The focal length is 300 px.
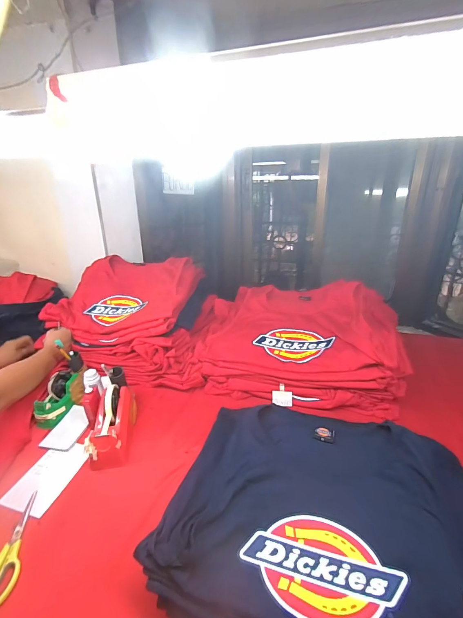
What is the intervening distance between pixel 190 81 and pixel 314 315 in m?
1.042

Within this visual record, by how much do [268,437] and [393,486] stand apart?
0.740 feet

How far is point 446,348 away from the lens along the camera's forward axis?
1.172 metres

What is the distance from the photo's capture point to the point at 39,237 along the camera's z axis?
131.0cm

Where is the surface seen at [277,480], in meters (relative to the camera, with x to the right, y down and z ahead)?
(0.081, 0.305, 0.543)

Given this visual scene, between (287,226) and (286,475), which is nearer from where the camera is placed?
(286,475)

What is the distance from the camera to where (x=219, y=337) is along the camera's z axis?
91.5 centimetres

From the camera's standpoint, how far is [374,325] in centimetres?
83.6

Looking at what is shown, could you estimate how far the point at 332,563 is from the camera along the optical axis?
0.460 m

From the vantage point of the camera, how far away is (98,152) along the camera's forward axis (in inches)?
46.97

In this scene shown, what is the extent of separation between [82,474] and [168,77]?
53.45 inches

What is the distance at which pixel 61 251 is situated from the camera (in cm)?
133.1

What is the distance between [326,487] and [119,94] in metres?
1.415

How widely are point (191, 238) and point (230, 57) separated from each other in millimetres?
724

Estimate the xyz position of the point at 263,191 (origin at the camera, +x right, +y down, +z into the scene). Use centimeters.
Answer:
(16.2, -58.8, 151.5)

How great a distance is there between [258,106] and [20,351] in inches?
50.90

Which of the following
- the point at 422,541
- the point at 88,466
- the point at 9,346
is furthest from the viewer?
the point at 9,346

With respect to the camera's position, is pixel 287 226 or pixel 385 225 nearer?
pixel 385 225

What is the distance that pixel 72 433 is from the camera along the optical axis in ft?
2.492

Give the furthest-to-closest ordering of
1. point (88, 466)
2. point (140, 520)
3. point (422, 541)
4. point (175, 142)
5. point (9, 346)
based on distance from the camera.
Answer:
point (175, 142)
point (9, 346)
point (88, 466)
point (140, 520)
point (422, 541)

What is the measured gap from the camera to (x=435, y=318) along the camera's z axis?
1.385 meters

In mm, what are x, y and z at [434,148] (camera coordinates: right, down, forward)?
(789, -624, 1179)

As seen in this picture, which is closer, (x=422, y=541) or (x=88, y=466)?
(x=422, y=541)
